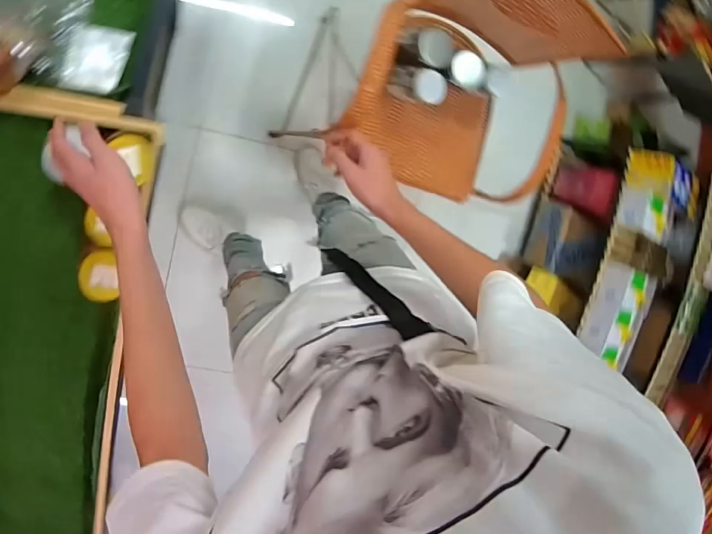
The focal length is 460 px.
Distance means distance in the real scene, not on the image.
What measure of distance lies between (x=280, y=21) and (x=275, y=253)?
1931mm

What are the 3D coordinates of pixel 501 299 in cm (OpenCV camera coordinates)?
(12.8, 2.9, 38.3)

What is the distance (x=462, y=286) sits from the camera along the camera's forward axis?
0.506 m

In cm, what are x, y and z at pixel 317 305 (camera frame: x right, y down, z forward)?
(-5.1, 5.2, 61.3)

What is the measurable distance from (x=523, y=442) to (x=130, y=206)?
15.29 inches

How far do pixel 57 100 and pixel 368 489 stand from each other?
644 mm

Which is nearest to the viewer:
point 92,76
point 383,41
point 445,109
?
point 92,76

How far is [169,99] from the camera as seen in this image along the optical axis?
1.166 m

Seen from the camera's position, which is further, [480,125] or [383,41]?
[480,125]

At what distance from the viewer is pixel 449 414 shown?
293mm

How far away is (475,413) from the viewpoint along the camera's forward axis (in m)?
0.278

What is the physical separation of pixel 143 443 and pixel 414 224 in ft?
1.300

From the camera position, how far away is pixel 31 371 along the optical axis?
27.39 inches

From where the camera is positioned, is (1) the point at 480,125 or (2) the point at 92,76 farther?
(1) the point at 480,125

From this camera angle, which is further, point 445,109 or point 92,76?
point 445,109

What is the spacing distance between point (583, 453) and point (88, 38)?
0.835 m

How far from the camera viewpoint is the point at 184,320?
1388mm

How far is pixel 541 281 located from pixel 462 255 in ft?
4.347

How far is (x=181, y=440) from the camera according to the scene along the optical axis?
0.408m

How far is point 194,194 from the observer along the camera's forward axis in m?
1.292

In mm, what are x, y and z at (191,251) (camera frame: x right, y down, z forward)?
(-505, -46, 1342)

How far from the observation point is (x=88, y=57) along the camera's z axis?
61.4 cm

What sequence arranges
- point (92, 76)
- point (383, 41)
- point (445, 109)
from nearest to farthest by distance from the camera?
point (92, 76) → point (383, 41) → point (445, 109)
